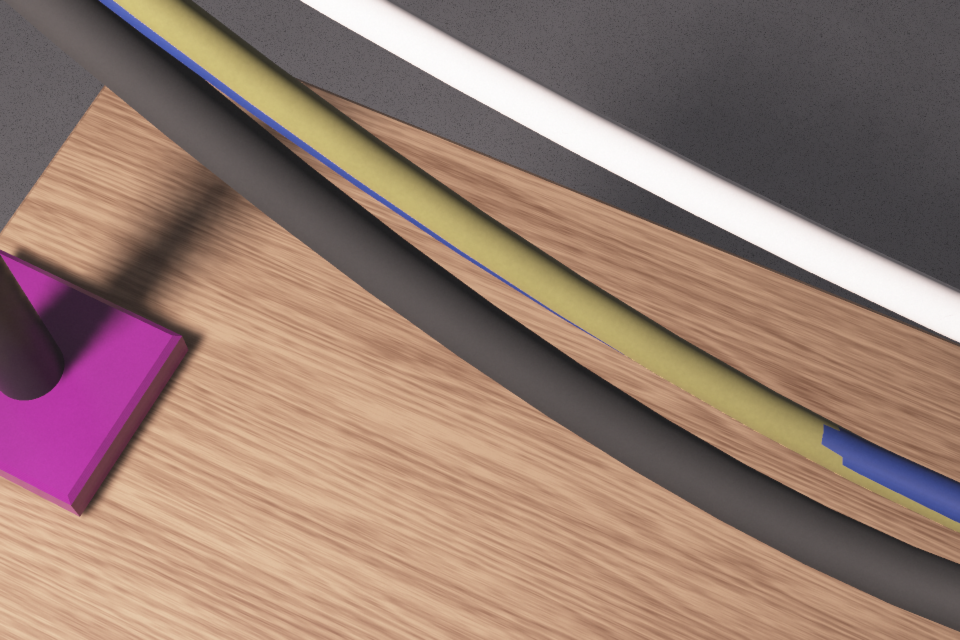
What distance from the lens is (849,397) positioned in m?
0.493

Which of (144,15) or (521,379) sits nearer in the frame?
(144,15)

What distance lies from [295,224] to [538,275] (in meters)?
0.048

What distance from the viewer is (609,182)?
151.4cm

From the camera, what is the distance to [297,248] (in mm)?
520

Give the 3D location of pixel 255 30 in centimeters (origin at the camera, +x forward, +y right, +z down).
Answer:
(160.3, -23.9, -30.8)

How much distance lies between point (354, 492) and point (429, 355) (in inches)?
2.10

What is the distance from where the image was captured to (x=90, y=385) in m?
0.482

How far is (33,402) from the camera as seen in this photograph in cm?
48.0

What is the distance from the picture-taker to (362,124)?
0.542 meters

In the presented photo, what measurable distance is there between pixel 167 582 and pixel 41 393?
0.238 feet

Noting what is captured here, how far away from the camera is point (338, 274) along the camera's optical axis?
1.691 feet

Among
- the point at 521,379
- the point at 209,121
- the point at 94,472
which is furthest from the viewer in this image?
the point at 94,472

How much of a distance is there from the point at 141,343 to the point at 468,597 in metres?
0.134

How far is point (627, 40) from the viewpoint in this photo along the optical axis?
1590 mm

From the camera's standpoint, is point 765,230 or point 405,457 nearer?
point 765,230

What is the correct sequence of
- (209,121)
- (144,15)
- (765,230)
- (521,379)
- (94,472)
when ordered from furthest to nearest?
(94,472) → (521,379) → (209,121) → (144,15) → (765,230)

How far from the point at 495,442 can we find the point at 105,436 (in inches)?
4.87

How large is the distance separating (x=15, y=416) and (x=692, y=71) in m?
1.190

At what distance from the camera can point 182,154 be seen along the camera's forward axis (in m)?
0.538

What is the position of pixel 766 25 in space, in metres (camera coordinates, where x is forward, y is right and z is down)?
(1.596, 0.303, -0.312)

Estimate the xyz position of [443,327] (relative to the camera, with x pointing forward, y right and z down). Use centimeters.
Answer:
(28.0, -0.7, 0.1)

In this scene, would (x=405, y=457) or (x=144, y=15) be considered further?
(x=405, y=457)
